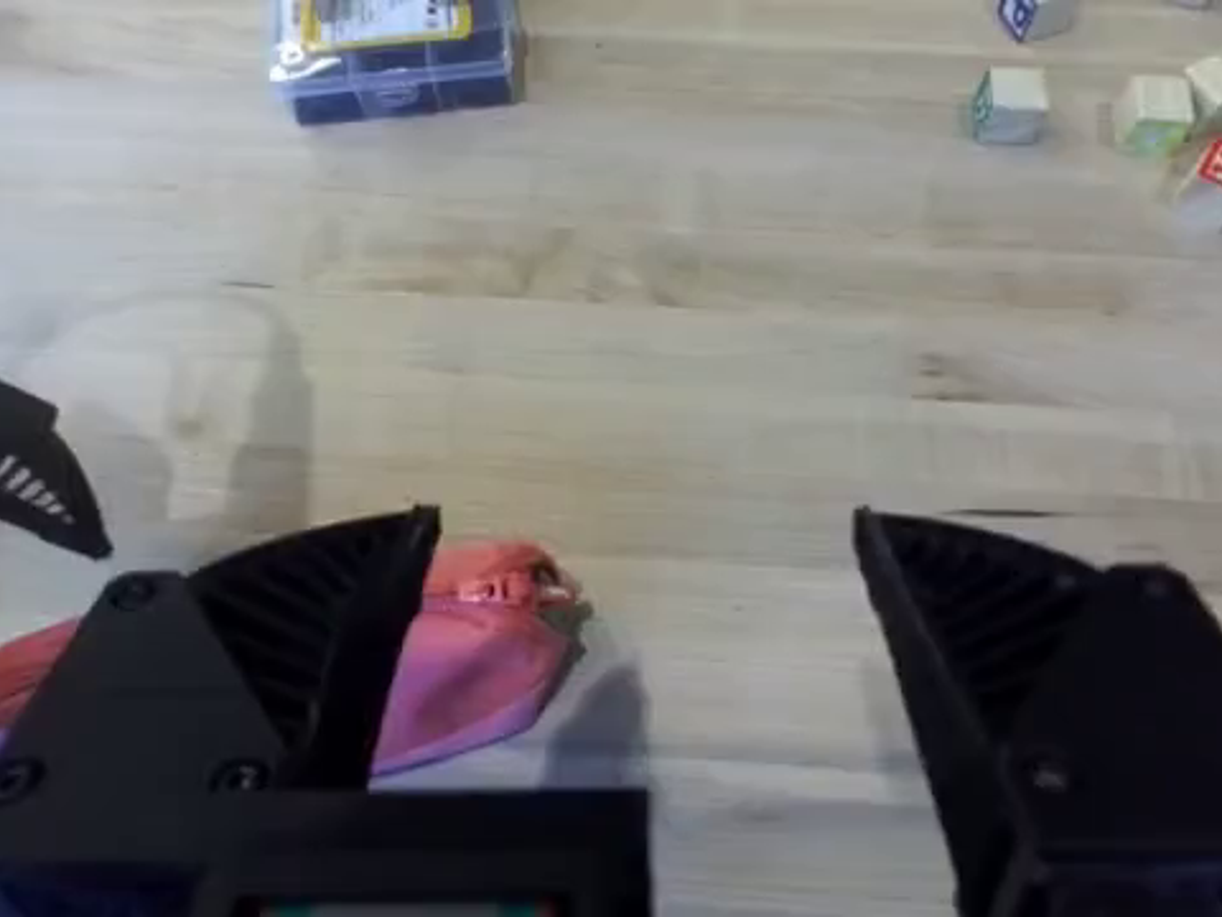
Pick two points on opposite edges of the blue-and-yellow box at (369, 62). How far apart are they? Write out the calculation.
Real size ~ 13.7 cm
Edges: (273, 62), (523, 62)
Size in the image = 523 - 273 = 250 px
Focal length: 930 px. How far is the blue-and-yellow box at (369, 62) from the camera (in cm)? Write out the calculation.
Depth = focal length * real size / size in the image = 930 * 13.7 / 250 = 51.0 cm
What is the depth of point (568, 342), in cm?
48.4
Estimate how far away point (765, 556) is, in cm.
44.1
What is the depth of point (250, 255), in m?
0.506
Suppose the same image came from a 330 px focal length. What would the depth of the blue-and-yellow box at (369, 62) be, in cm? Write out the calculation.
Depth = focal length * real size / size in the image = 330 * 13.7 / 250 = 18.1 cm
